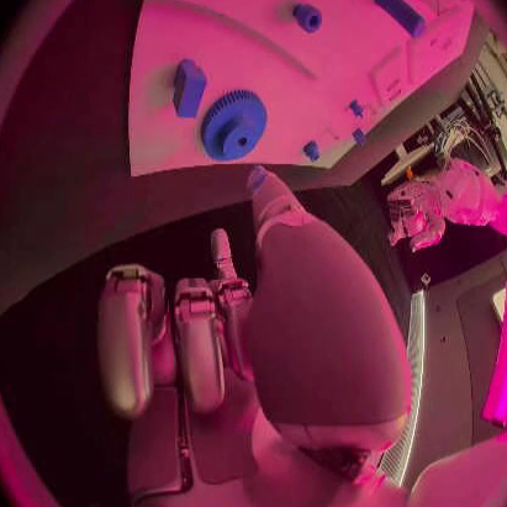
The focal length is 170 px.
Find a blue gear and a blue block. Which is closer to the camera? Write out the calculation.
Blue gear: at (236, 121), depth ≈ 11.7 cm
Blue block: at (186, 101), depth ≈ 7.1 cm
Comparison: 7.1 < 11.7
Closer: blue block
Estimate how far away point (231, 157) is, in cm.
14.6
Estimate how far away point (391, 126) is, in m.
0.30
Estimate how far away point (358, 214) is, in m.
1.49
